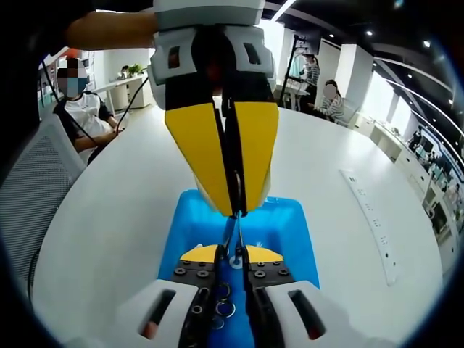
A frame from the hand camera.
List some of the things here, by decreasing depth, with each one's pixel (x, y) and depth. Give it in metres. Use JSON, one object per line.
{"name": "white cabinet", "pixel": [143, 98], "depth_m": 2.552}
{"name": "green potted plant", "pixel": [135, 69], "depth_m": 2.302}
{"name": "gray mesh chair", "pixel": [348, 120], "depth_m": 1.655}
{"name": "blue plastic tray", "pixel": [280, 226], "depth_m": 0.166}
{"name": "metal ring", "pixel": [225, 286], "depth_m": 0.121}

